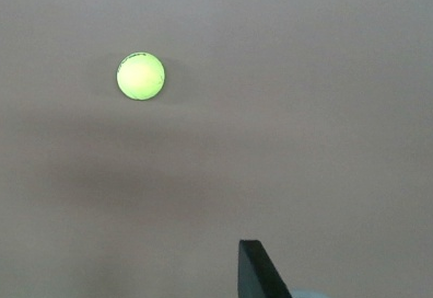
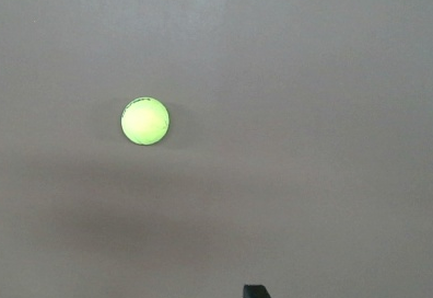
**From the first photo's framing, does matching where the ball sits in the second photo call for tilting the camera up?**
yes

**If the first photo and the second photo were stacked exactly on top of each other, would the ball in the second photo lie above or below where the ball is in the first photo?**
below

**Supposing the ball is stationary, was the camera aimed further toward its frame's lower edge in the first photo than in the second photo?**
yes

